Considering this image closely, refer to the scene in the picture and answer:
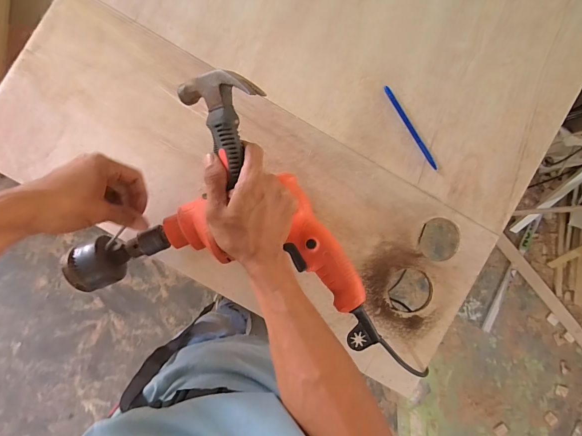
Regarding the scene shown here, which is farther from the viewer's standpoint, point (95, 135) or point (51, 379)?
point (51, 379)

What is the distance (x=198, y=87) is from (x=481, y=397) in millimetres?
1462

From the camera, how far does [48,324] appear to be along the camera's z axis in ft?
4.271

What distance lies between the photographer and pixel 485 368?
126.1cm

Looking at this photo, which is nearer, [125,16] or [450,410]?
[125,16]

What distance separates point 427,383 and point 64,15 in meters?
1.449

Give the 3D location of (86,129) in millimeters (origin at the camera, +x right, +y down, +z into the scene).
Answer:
(-276, -121, 494)

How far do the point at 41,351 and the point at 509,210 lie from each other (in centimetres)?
154.9

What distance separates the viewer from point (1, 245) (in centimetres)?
33.6

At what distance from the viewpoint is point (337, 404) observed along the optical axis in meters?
0.302

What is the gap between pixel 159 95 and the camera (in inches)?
19.28

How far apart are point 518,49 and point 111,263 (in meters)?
0.636

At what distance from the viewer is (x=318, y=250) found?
421 millimetres

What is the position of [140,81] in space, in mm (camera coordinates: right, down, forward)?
(-205, -188, 492)

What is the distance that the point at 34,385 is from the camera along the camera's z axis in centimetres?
130.3

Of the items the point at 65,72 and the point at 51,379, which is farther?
the point at 51,379

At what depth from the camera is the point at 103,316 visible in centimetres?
129.7

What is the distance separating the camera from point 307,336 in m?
0.336

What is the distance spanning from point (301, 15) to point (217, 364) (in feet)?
1.569

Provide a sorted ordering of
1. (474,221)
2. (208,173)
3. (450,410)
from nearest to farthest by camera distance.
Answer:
(208,173) → (474,221) → (450,410)

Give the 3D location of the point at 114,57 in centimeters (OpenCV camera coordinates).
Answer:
(-23.7, -21.9, 48.9)

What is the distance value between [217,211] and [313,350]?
6.57 inches

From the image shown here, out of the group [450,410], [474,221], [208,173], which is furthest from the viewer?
[450,410]
